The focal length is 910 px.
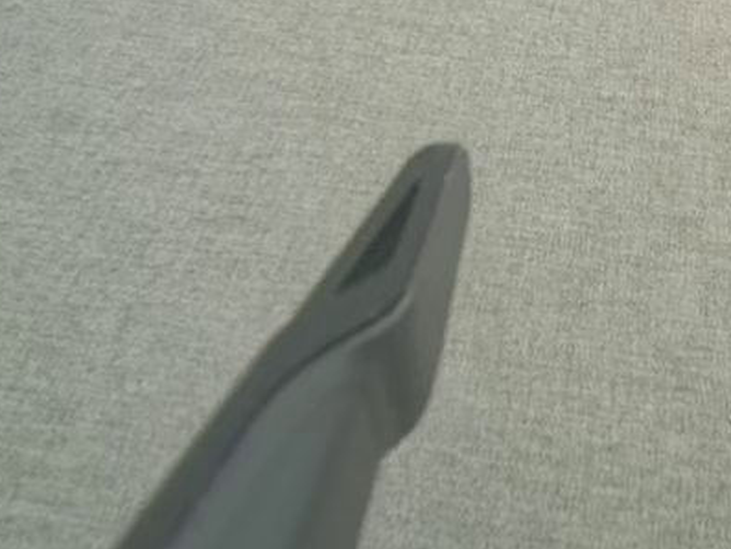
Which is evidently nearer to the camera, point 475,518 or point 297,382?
point 297,382

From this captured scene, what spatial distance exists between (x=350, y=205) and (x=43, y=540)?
86 millimetres

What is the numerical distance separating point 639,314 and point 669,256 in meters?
0.017

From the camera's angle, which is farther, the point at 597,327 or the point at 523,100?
the point at 523,100

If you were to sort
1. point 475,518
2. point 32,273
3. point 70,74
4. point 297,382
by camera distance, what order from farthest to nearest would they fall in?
1. point 70,74
2. point 32,273
3. point 475,518
4. point 297,382

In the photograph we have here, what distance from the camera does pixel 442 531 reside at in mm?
175

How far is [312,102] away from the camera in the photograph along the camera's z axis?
0.784 ft

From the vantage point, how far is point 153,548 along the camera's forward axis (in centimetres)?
7.1

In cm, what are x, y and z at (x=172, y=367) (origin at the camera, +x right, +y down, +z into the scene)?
(-3.7, 1.8, 20.0)

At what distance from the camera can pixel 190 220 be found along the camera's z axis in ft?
0.720

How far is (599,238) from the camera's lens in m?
0.203

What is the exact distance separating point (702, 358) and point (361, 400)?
0.405ft

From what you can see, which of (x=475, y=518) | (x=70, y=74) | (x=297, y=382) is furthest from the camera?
(x=70, y=74)

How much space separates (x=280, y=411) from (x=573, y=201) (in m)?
0.146

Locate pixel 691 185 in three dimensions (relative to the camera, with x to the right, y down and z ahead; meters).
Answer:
(0.079, -0.021, 0.209)

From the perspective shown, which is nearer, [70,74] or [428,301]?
[428,301]

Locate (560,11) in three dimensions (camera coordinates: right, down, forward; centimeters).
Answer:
(5.5, -7.7, 25.2)

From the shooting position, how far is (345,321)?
83 mm

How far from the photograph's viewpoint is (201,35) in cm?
25.9

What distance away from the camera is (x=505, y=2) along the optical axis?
0.257 metres

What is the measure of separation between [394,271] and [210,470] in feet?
0.078

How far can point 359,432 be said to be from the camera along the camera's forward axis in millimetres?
82

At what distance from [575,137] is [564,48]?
0.036m
